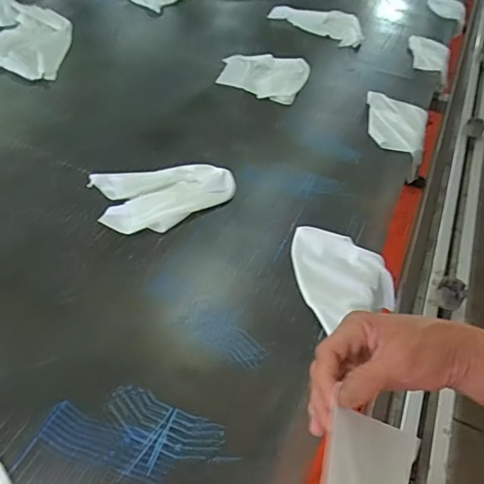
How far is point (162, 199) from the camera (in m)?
0.75
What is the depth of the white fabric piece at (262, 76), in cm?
107.8
